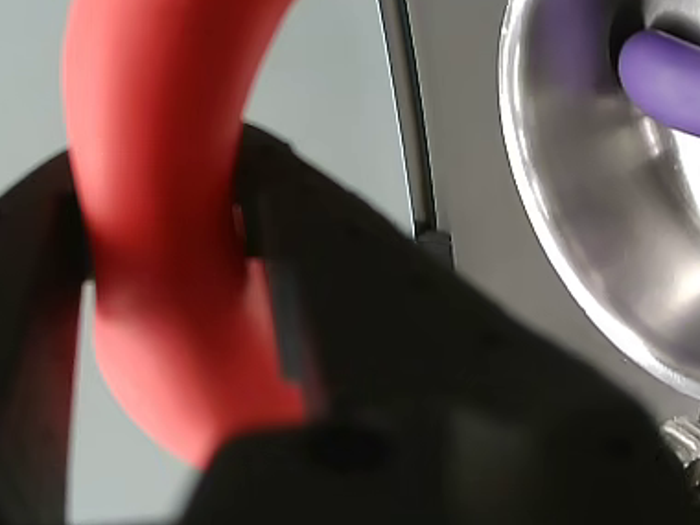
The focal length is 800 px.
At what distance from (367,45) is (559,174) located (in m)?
0.229

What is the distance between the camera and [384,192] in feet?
1.952

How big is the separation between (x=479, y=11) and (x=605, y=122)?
0.481 feet

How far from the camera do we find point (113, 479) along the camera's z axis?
1.865 feet

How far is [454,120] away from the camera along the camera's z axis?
0.558m

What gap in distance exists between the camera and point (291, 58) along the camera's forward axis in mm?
525

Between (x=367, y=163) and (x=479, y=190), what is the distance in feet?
0.279

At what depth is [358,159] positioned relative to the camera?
1.885ft

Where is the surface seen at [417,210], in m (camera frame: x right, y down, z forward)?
(0.052, -0.040, 0.616)

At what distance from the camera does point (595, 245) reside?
374mm

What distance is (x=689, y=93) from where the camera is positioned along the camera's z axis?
331 millimetres

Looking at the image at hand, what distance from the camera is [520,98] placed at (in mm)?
359

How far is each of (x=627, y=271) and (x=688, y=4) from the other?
13.7 cm

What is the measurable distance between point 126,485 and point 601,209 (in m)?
0.405

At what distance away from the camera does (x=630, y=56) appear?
1.170ft

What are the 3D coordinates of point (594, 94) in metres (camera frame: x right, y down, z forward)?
(0.125, -0.082, 0.378)

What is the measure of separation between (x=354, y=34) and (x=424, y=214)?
0.154 m

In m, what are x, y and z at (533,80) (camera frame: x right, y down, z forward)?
(0.088, -0.084, 0.358)
